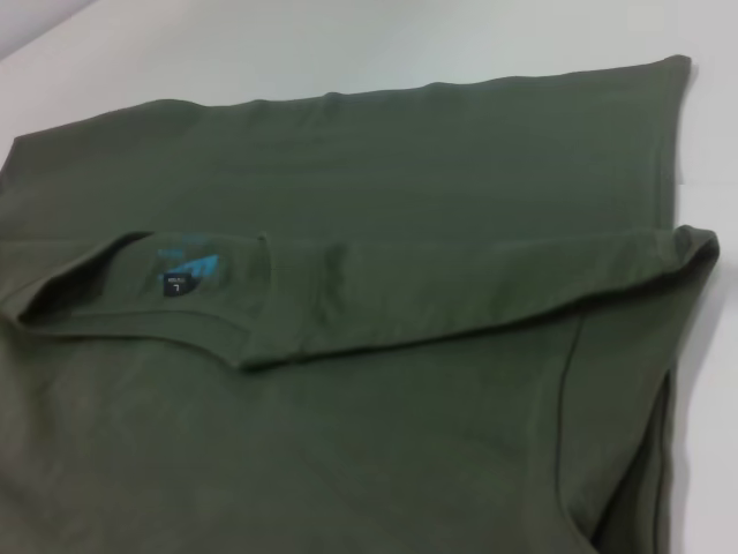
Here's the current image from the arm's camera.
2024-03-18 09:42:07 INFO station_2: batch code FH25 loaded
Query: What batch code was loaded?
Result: The batch code loaded was FH25.
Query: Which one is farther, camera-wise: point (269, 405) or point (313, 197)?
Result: Point (313, 197).
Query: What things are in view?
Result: A dark green garment with a small label at its neck, lying on a white surface.
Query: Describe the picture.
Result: A dark olive-green shirt lies loosely folded on a white surface, with its neckline and a blue and black print inside the collar showing.
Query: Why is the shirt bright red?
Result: The shirt isn't red; it is dark green.
